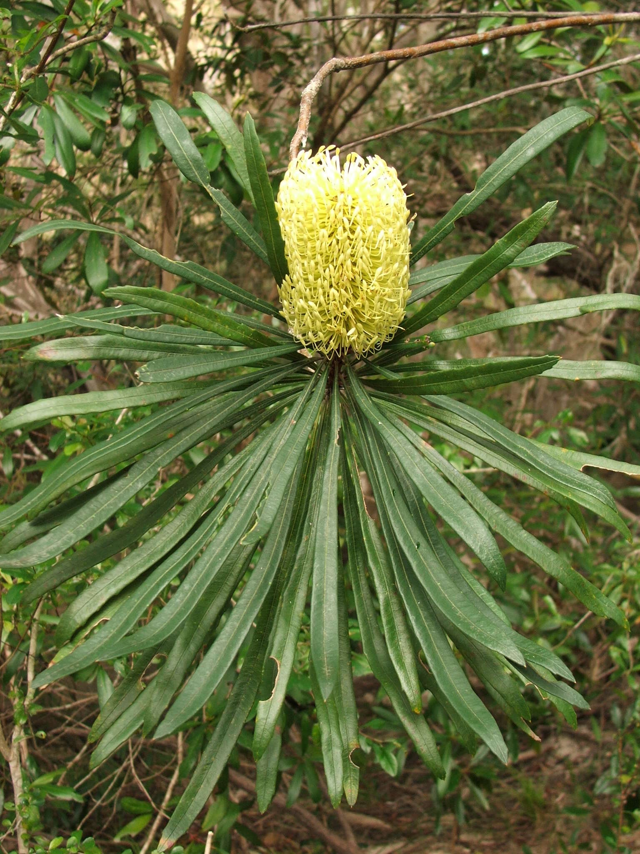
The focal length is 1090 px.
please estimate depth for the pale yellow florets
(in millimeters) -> 542
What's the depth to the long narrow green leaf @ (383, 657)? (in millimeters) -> 537
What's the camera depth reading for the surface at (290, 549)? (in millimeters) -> 554
